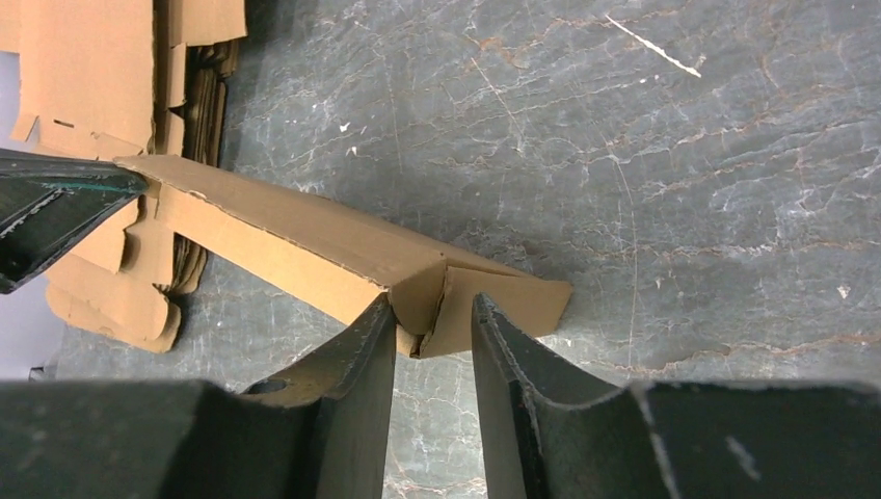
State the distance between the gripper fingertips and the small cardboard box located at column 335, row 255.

40 mm.

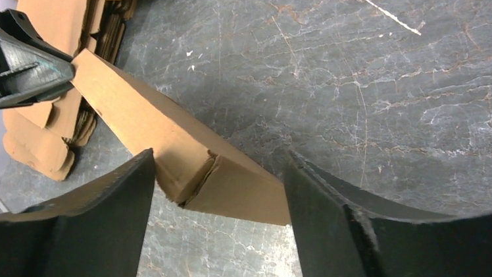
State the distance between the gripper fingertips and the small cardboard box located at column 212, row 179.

16 mm.

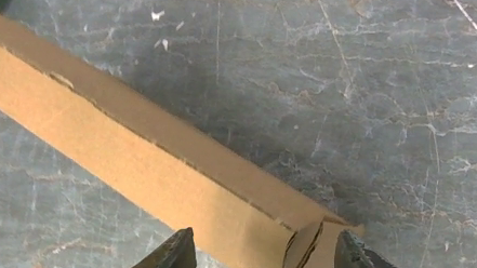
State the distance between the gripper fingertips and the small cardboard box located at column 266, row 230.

19 mm.

